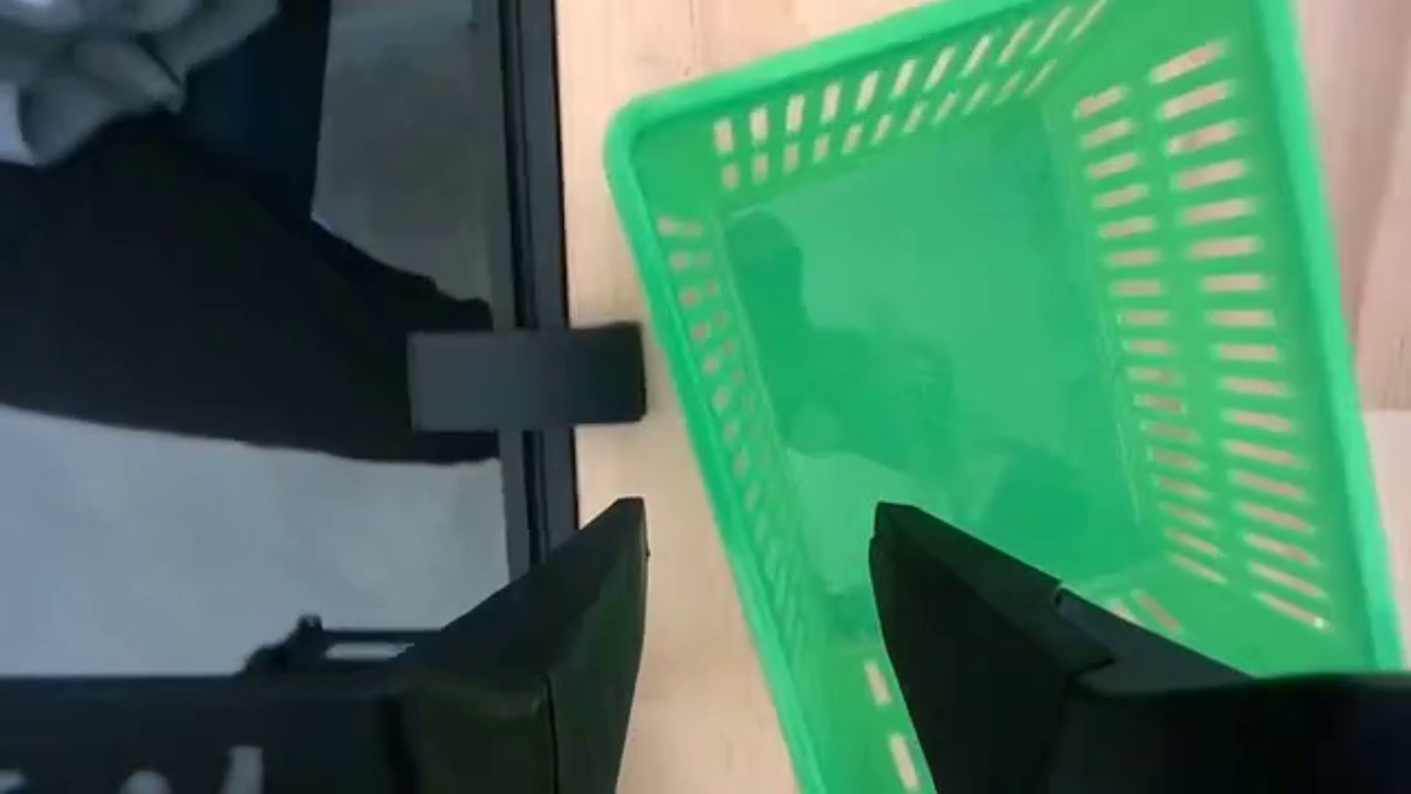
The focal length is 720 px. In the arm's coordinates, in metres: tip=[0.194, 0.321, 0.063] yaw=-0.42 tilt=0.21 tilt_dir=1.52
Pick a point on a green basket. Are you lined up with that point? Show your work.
Green basket: pixel (977, 223)
Where the gripper would land: (766, 457)
Error right in the image ≈ 0.051 m
Error up in the image ≈ 0.050 m
Image right, in the arm's axes = (cos(yaw), sin(yaw)) = (cos(-0.42), sin(-0.42)) = (0.913, -0.408)
Image up, in the arm's axes = (-sin(yaw), cos(yaw)) = (0.408, 0.913)
Move = error right · image right + error up · image up = 0.051 · (0.913, -0.408) + 0.050 · (0.408, 0.913) = (0.067, 0.025) m
New position = tip + move = (0.194, 0.321) + (0.067, 0.025) = (0.261, 0.346) m
Distance to move = √(0.067² + 0.025²) = 0.072 m
Lined up (within 0.02 m)? 0.072 ≥ 0.02, so no
